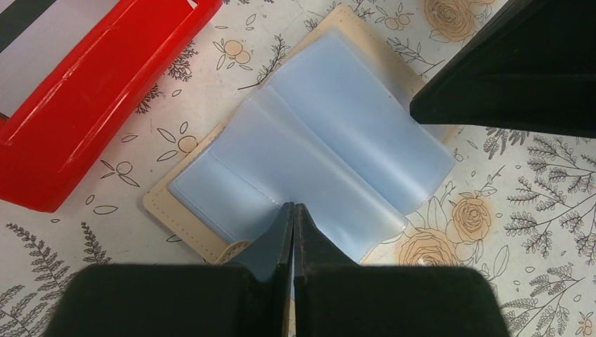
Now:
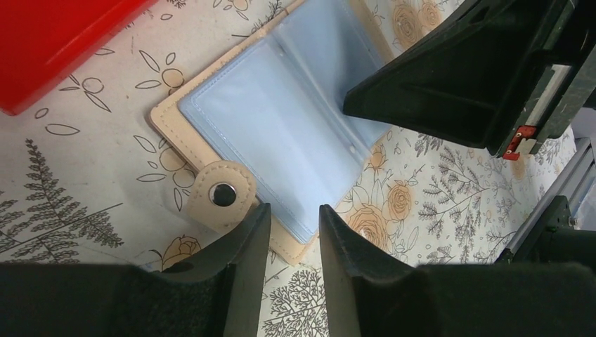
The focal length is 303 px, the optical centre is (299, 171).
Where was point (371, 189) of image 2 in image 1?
[426, 209]
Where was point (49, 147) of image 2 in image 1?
[97, 225]
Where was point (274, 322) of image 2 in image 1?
out of view
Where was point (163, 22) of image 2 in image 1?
[174, 98]
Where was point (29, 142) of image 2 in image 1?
[83, 224]
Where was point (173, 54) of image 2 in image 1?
[186, 123]
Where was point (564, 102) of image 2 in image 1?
out of view
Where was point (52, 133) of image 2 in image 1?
[98, 213]
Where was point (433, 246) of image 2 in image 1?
[540, 268]
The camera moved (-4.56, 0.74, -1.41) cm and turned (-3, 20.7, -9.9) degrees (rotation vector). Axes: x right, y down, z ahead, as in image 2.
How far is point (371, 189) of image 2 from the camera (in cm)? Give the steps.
In image 1: (426, 209)
Lens distortion: small
Without the rotation = (426, 209) rotated by (3, -20.7, 9.9) degrees = (304, 201)
Disparity in x = 304 - 371 = -67 px
Pixels from centre = 304 - 299 = 5 px
Depth = (focal length × move right - pixels from centre × move ahead) / disparity = (303 × (-4.56) - 5 × (-1.41)) / (-67) = (-1381.68 - (-7.05)) / (-67) = -1374.63 / (-67) = 20.5 cm
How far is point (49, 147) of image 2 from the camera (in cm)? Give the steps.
In image 1: (97, 225)
Lens distortion: small
Without the rotation = (97, 225) rotated by (3, -20.7, 9.9) degrees = (-130, 166)
Disparity in x = -130 - 49 = -179 px
Pixels from centre = -130 - 299 = -429 px
Depth = (focal length × move right - pixels from centre × move ahead) / disparity = (303 × (-4.56) - (-429) × (-1.41)) / (-179) = (-1381.68 - 604.89) / (-179) = -1986.57 / (-179) = 11.1 cm
